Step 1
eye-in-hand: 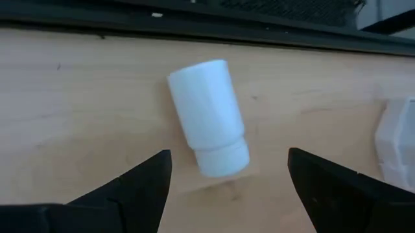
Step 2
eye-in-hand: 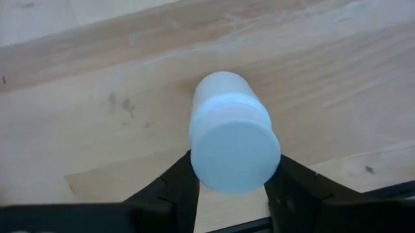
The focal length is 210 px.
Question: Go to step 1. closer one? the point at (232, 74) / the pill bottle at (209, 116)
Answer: pill bottle at (209, 116)

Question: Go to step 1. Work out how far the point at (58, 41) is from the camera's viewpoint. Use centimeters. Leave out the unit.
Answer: 12.0

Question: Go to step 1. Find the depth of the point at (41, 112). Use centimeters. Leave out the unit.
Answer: 11.6

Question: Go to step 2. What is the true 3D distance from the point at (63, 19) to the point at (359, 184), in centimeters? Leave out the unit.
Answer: 26.2

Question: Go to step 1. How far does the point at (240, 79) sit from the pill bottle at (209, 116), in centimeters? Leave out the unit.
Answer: 6.0

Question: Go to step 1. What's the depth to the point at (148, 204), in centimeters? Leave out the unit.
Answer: 7.7

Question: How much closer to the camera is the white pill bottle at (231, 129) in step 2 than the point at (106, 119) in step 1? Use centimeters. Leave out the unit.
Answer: 5.1

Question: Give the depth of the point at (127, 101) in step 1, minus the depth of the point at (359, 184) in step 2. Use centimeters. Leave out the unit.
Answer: -5.2

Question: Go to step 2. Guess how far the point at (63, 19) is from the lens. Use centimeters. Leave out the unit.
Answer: 12.7

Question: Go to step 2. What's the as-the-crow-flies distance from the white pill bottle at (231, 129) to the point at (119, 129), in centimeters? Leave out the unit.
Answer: 10.5

